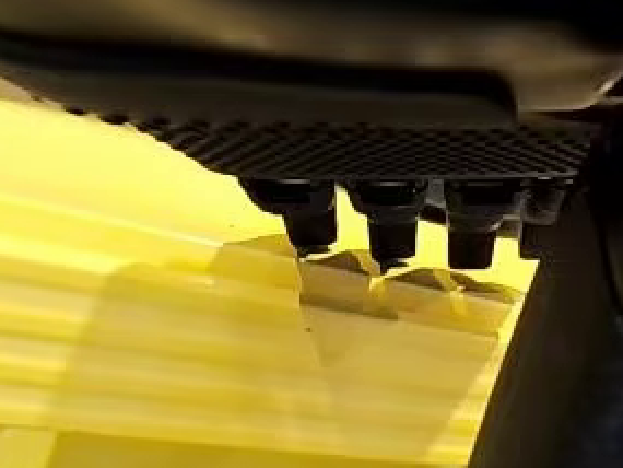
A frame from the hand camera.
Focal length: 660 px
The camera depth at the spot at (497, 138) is 7.4 cm.
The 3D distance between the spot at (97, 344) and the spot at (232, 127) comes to 6.9 cm.
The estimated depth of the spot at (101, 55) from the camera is 6.9 cm.
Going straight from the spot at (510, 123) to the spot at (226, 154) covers 3.7 cm.
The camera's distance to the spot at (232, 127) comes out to 8.0 cm.
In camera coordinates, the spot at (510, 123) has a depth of 6.8 cm.
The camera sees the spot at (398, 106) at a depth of 6.8 cm.
